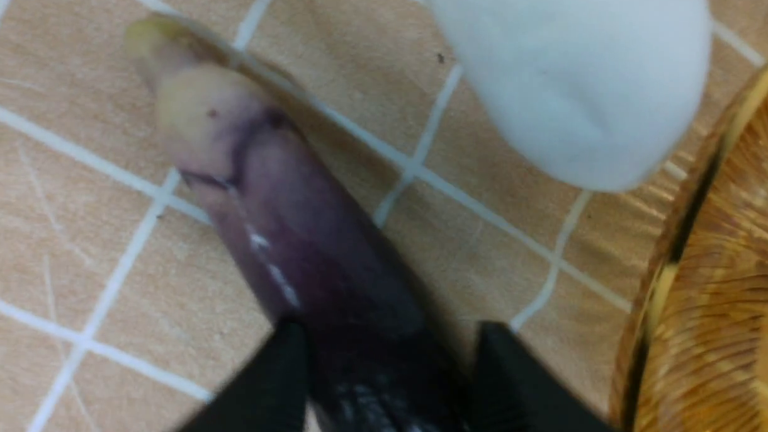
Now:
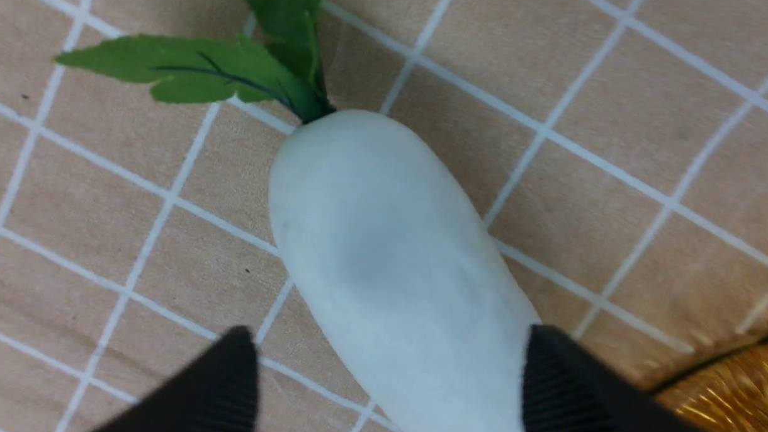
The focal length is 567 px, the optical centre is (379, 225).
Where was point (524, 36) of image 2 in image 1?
out of view
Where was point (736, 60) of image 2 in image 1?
out of view
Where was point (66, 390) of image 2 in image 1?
out of view
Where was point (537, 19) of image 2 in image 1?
out of view
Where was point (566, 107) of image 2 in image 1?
out of view
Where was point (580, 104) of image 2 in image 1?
out of view
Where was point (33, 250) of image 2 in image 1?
out of view
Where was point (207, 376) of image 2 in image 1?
on the gripper
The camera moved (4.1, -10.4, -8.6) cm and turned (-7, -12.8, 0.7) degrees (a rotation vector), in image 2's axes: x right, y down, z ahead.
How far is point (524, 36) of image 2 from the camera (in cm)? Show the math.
In image 1: out of view, so can't triangulate
Depth by eye ≈ 18.4 cm
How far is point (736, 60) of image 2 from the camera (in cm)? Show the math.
In image 1: out of view, so can't triangulate
Depth by eye ≈ 18.5 cm
